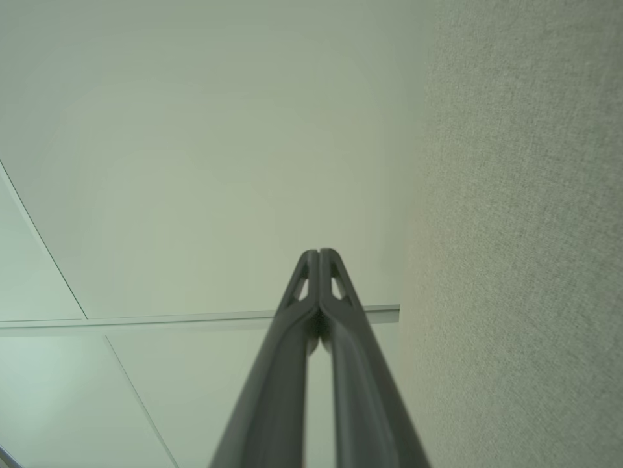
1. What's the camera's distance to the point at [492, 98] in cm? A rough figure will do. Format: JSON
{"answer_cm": 17}
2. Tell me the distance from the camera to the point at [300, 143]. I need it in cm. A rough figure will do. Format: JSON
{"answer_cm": 64}
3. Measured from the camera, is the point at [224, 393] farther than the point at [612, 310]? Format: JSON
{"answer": true}
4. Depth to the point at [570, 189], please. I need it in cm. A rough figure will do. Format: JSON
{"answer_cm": 13}
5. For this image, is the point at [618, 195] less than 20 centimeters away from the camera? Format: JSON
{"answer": true}
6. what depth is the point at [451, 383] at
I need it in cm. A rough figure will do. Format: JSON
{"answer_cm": 25}
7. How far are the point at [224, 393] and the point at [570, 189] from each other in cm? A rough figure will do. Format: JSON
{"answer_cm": 116}
